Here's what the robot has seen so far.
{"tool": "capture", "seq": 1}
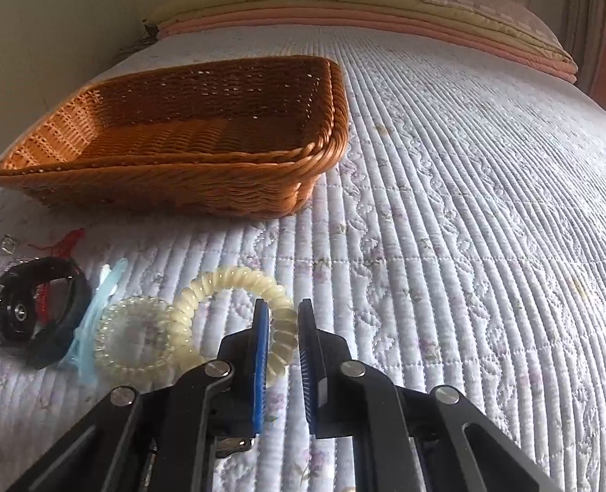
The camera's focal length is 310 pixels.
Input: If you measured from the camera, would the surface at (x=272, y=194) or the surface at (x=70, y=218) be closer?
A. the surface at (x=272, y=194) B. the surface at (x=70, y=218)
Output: A
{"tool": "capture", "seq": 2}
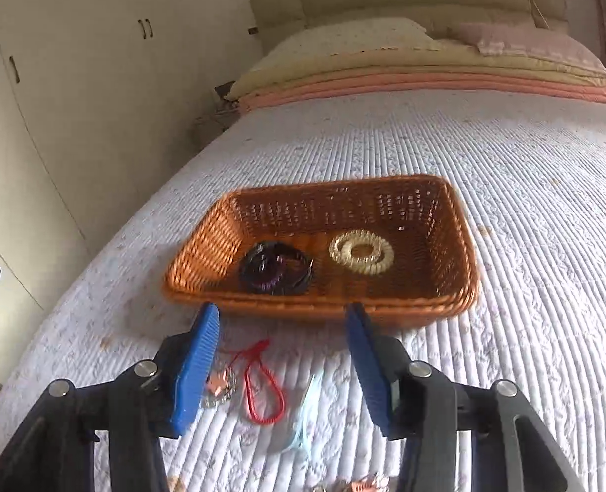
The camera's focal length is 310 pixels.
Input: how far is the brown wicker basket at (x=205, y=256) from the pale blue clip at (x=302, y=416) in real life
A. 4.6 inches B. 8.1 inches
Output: B
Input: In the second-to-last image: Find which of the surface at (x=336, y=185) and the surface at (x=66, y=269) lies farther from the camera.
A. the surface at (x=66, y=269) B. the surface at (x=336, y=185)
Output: B
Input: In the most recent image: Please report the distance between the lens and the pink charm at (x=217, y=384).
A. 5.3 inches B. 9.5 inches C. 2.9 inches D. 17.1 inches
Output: B
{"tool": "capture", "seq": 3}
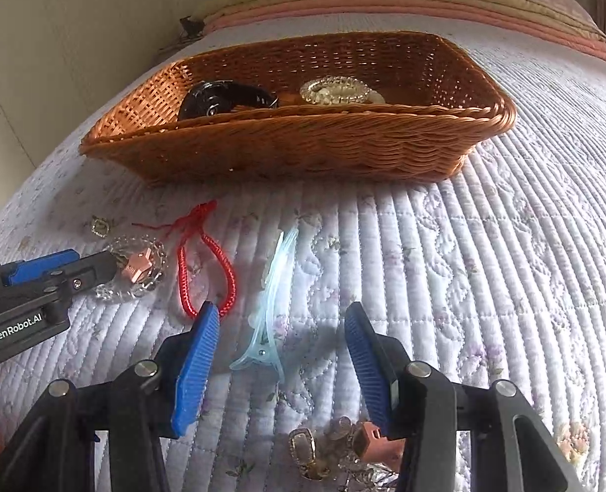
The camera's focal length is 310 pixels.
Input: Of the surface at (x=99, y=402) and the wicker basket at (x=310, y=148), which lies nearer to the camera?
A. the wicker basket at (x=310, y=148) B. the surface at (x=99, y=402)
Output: B
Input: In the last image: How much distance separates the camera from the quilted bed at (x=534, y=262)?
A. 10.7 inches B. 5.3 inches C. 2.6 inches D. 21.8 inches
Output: B
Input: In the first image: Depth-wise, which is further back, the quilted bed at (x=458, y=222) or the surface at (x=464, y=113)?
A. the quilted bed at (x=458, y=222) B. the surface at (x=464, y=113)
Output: B
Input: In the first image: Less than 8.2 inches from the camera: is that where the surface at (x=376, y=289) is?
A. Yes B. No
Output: A
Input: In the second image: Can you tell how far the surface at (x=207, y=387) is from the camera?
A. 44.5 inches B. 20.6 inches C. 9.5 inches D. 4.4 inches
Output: C
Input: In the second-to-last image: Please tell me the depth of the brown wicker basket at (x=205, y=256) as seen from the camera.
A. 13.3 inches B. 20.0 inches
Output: A
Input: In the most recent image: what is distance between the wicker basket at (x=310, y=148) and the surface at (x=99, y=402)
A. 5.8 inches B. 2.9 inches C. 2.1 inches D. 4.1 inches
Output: A
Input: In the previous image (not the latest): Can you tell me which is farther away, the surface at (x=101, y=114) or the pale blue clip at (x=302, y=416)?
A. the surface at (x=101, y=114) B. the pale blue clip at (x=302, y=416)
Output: A
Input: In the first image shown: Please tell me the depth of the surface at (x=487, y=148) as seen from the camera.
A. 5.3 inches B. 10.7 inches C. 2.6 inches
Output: B
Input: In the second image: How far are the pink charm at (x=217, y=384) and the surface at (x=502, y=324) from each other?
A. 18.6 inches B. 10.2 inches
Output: B
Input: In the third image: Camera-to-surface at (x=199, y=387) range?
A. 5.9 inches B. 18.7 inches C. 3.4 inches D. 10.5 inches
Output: C
